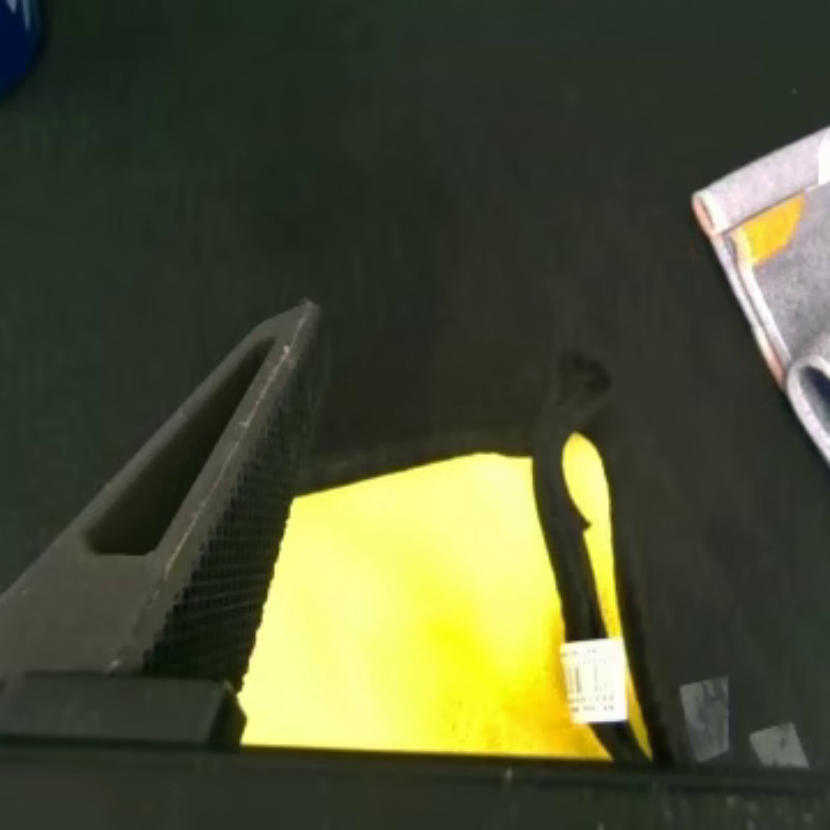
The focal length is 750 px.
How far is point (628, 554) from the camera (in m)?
0.292
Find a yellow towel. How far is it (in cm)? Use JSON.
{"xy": [406, 660], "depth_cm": 22.6}
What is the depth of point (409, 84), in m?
0.312
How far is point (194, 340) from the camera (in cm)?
26.1
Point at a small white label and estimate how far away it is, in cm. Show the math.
Position in the image: (595, 665)
Edge pixels: (592, 642), (600, 722)
Size in pixels = √((600 - 592)² + (722 - 642)²) = 80 px
True size ≈ 2.3 cm
Depth = focal length × true size / size in pixels = 750 × 2.3 / 80 = 21.6 cm
